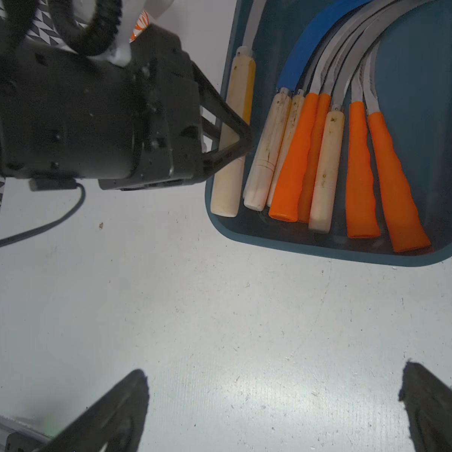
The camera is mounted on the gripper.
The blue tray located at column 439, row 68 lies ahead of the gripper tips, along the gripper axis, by 24.1 cm.
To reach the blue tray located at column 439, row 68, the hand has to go right.
